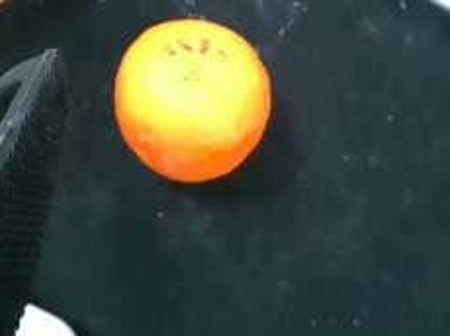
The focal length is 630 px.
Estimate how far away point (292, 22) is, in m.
0.37
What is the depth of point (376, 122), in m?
0.35
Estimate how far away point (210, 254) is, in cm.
30.5
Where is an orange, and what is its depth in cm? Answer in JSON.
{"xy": [194, 83], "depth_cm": 26.8}
